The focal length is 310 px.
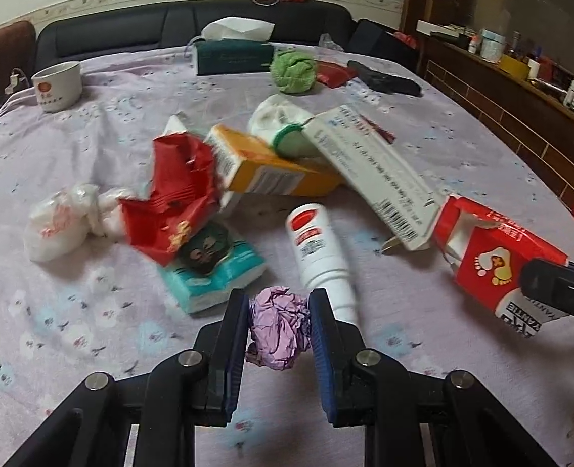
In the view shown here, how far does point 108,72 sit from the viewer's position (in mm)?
468

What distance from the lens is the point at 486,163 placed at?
1.163 ft

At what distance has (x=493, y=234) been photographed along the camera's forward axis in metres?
0.13

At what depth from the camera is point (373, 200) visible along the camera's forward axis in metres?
0.19

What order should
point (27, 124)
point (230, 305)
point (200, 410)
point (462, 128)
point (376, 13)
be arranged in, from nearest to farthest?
point (200, 410), point (230, 305), point (27, 124), point (462, 128), point (376, 13)

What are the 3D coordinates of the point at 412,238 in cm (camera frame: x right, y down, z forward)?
(8.1, 0.4, 19.0)

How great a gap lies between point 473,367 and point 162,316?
0.19m

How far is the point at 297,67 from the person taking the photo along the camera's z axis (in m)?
0.42

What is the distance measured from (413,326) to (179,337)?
13.8cm

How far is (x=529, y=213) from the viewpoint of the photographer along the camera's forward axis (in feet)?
0.93

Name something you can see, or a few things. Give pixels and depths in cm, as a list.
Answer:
- red label (306, 236): 18.7 cm
- long white printed box (375, 167): 19.5 cm
- footprint logo (496, 258): 13.2 cm
- crumpled red wrapper (173, 195): 17.3 cm
- orange carton (269, 167): 19.3 cm
- teal tissue packet (213, 273): 17.3 cm

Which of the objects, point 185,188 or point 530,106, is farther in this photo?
point 530,106

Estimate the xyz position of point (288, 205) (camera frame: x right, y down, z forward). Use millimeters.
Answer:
(1, -22, 247)

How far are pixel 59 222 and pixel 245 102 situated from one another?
1.017ft

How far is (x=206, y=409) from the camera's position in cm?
6.7

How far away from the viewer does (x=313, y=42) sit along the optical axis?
1.35m

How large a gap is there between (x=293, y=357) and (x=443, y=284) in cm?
14.9

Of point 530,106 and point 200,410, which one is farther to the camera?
point 530,106
